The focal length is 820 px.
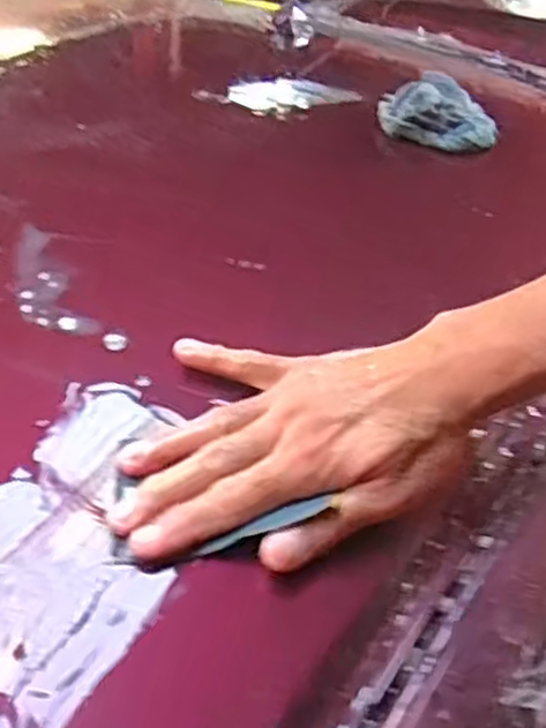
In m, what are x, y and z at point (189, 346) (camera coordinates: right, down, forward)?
(-0.049, -0.011, 0.495)

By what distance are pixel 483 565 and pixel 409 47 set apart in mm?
793

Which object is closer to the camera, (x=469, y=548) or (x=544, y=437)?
(x=469, y=548)

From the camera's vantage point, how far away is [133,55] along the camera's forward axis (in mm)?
859

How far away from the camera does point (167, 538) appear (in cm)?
41.6

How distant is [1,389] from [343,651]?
0.804 ft

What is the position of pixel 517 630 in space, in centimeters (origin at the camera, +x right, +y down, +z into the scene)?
(12.1, 13.1, 41.1)

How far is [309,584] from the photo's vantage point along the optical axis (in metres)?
0.425

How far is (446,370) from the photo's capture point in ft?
1.402

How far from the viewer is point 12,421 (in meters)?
0.478

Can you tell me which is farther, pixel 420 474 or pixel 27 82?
pixel 27 82

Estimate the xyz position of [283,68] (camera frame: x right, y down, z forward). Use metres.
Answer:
(0.012, -0.365, 0.994)

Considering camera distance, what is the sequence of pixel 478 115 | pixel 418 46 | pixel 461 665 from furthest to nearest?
pixel 418 46, pixel 478 115, pixel 461 665

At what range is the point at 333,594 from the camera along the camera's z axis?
0.426 m

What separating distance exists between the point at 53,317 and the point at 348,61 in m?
0.653

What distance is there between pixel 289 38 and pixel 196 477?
0.691 metres

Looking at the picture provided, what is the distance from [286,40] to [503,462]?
65.5 centimetres

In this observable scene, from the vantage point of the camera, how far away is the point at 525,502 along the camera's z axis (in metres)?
0.464

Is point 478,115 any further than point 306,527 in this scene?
Yes

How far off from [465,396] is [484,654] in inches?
4.87

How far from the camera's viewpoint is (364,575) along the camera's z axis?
43.5 cm

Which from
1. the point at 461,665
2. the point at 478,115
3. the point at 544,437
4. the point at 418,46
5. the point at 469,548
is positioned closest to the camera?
the point at 461,665

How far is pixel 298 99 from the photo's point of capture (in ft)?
4.135
